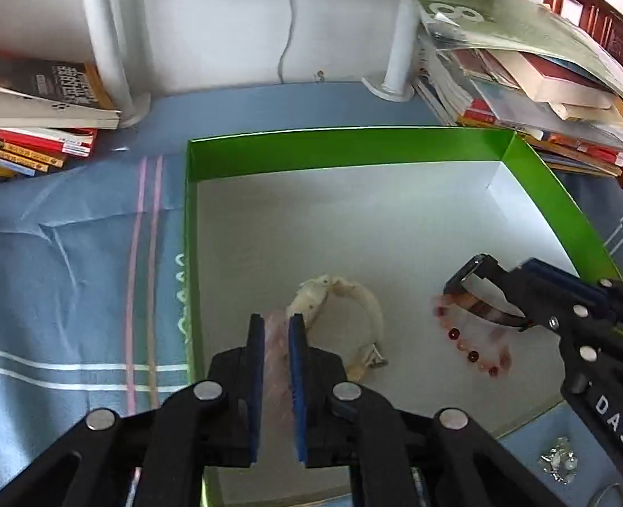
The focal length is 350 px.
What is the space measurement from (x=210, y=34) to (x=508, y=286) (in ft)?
1.34

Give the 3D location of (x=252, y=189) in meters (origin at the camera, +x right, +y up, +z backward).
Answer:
(-0.042, 0.045, -0.240)

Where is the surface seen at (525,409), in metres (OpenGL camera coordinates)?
(0.148, -0.106, -0.186)

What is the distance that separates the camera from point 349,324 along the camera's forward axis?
0.679 feet

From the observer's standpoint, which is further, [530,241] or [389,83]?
[389,83]

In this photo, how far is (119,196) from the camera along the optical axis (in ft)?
0.83

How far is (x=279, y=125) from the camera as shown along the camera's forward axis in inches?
13.74

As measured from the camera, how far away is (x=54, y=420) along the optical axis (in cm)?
15.0

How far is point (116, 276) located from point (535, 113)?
0.39m

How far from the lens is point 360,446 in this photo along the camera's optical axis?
0.06 metres

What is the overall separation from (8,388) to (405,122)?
1.487ft

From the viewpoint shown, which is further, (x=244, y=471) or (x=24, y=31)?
(x=24, y=31)

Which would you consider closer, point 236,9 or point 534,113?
point 534,113

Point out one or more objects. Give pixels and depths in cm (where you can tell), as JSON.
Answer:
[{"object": "red bead bracelet", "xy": [472, 353]}, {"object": "blue cloth", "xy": [21, 274], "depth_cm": 20.3}]

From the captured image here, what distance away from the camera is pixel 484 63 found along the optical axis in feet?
0.87

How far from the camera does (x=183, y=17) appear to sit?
1.049 ft

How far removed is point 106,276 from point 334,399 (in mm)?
203

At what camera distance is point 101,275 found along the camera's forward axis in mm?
214
